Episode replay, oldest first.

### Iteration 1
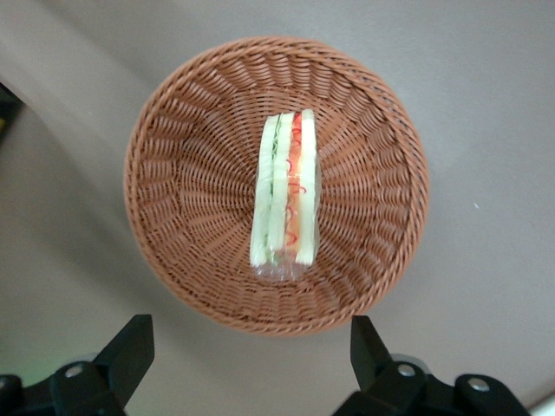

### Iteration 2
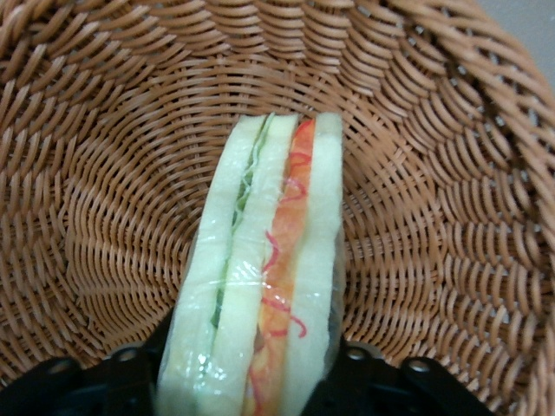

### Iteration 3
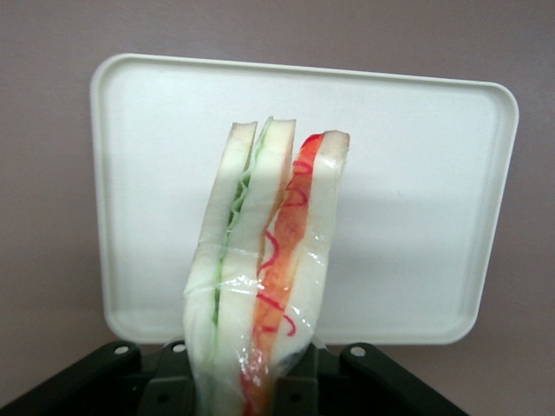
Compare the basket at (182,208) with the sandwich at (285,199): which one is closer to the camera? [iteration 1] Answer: sandwich
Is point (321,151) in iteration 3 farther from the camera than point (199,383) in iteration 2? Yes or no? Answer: Yes
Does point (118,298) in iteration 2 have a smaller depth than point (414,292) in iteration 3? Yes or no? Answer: Yes
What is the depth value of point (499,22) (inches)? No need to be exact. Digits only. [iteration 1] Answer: 12
